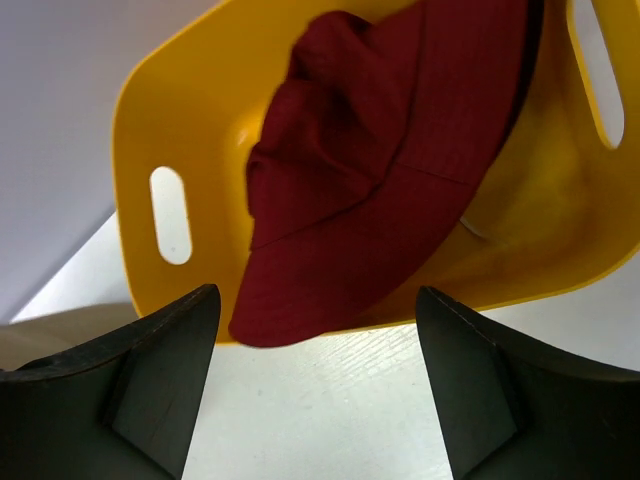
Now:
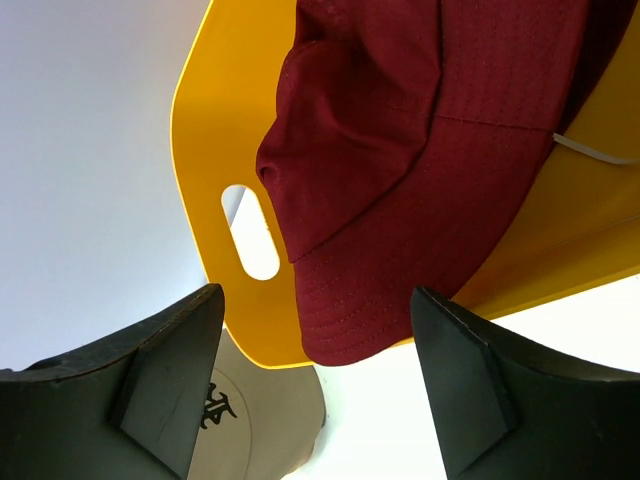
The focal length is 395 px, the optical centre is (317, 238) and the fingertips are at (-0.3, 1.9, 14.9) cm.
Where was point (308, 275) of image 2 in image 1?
[268, 261]
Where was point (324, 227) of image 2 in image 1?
[294, 223]
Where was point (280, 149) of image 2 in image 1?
[273, 152]
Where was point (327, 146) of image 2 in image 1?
[309, 161]
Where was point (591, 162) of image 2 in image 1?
[463, 229]
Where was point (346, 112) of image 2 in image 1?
[327, 141]
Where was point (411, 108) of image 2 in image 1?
[377, 153]
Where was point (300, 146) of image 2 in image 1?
[289, 154]
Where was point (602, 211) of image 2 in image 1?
[462, 265]
